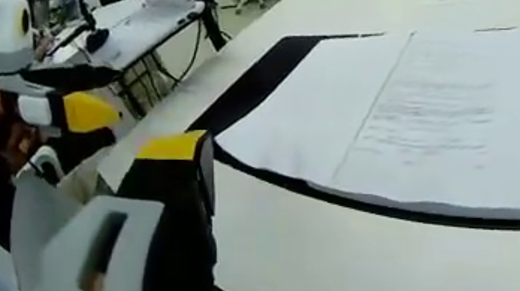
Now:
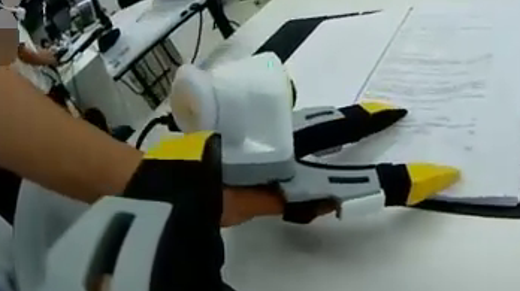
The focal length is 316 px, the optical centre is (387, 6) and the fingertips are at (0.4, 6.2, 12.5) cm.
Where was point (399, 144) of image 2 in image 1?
[411, 163]
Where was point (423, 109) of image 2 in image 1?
[432, 131]
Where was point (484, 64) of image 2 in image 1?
[489, 91]
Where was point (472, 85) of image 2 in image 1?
[479, 110]
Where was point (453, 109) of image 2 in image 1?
[462, 132]
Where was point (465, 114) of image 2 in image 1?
[474, 136]
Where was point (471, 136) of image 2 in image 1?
[481, 156]
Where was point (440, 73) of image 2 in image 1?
[447, 97]
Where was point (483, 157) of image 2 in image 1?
[493, 175]
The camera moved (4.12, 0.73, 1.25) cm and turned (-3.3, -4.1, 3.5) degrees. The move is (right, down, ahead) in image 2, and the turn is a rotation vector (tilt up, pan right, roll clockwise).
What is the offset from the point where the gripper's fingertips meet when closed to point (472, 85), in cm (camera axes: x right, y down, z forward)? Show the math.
Match in image 1: (479, 110)
Lens distortion: too large to triangulate
Depth: about 30.0 cm
Right of the camera: about 8.5 cm
Down from the camera: about 7.9 cm
Offset = (right, down, depth) - fingertips = (8.5, 7.9, 30.0) - (0.4, 6.2, 12.5) = (8.1, 1.7, 17.5) cm
Would closing now pinch that exact spot? no
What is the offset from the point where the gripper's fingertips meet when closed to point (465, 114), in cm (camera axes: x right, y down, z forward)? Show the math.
Match in image 1: (474, 136)
Lens distortion: too large to triangulate
Depth: about 27.0 cm
Right of the camera: about 7.1 cm
Down from the camera: about 9.8 cm
Offset = (right, down, depth) - fingertips = (7.1, 9.8, 27.0) - (0.4, 6.2, 12.5) = (6.7, 3.6, 14.5) cm
Would closing now pinch that exact spot? no
